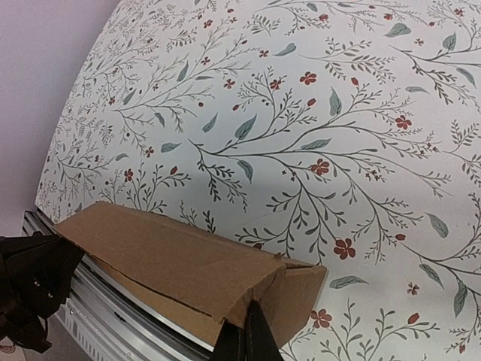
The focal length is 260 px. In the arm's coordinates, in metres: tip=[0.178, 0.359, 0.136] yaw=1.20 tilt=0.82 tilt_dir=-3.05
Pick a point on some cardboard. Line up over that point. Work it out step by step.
Cardboard: at (199, 277)
Spot straight below the gripper: (274, 296)
Gap right in the image ≈ -0.023 m
Gap up in the image ≈ 0.014 m
Image right, in the arm's axes = (cos(yaw), sin(yaw)) = (cos(1.20), sin(1.20)) = (0.362, 0.932)
Image up, in the arm's axes = (-sin(yaw), cos(yaw)) = (-0.932, 0.362)
Move = gap right × image right + gap up × image up = -0.023 × (0.362, 0.932) + 0.014 × (-0.932, 0.362) = (-0.021, -0.016) m
Target = tip + move = (0.178, 0.359) + (-0.021, -0.016) = (0.157, 0.343) m
Length of the move = √((-0.021)² + (-0.016)²) = 0.026 m
Already lined up (within 0.02 m)? 0.026 ≥ 0.02, so no
